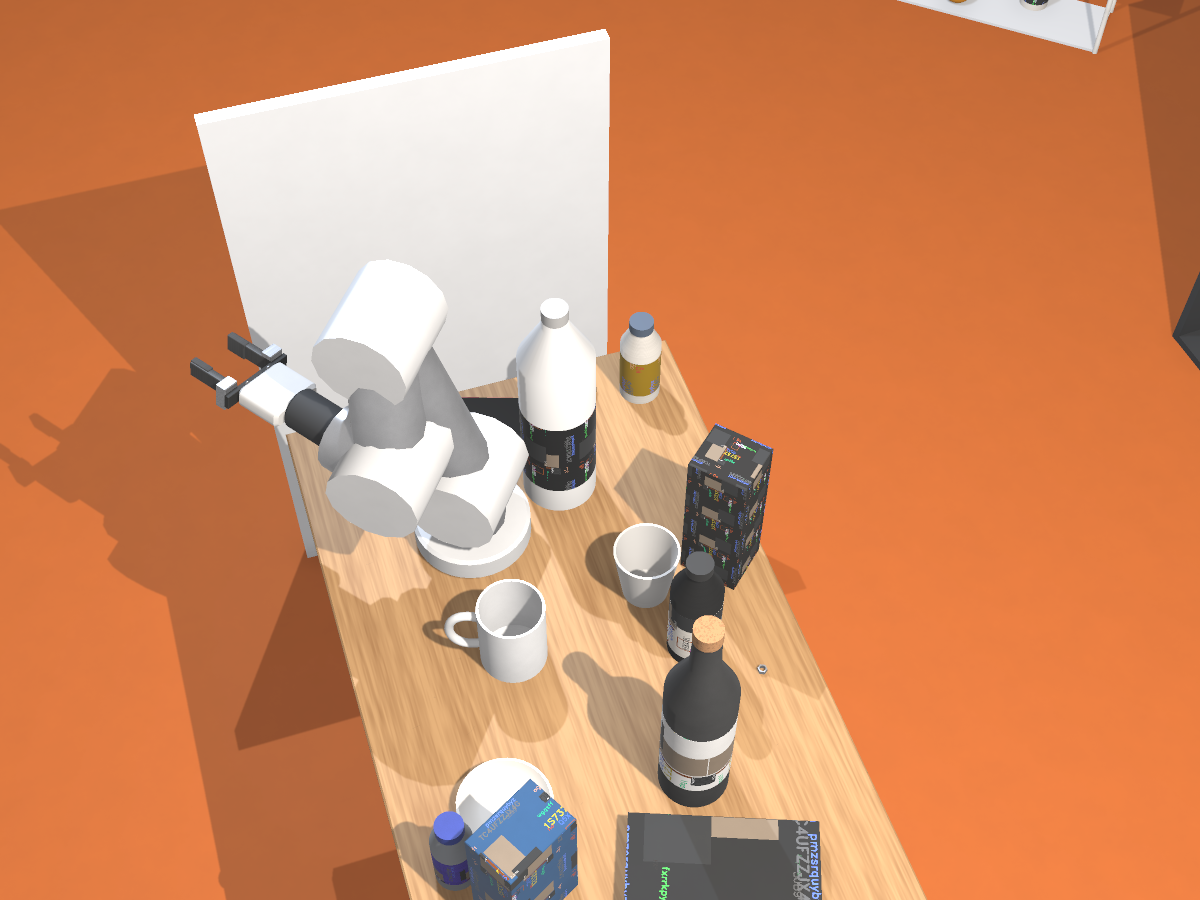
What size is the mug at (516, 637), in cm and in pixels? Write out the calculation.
True size: about 10.2 cm
Endpoints: (478, 599), (543, 664)
Size in the image = sqrt((543 - 478)^2 + (664 - 599)^2) = 92 px
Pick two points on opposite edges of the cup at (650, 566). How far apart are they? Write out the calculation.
True size: about 9.2 cm
Endpoints: (640, 524), (659, 603)
Size in the image = sqrt((659 - 640)^2 + (603 - 524)^2) = 81 px
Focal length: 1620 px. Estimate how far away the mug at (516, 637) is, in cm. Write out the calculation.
Distance = focal length * true size / size in the image = 1620 * 10.2 / 92 = 179.6 cm
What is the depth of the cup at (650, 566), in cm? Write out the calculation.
Distance = focal length * true size / size in the image = 1620 * 9.2 / 81 = 184.0 cm
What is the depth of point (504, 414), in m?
2.015
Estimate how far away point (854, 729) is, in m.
2.491
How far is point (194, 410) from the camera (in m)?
2.867
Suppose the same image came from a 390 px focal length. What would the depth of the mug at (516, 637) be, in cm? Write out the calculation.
Distance = focal length * true size / size in the image = 390 * 10.2 / 92 = 43.2 cm
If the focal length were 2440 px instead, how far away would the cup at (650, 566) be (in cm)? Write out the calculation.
Distance = focal length * true size / size in the image = 2440 * 9.2 / 81 = 277.1 cm
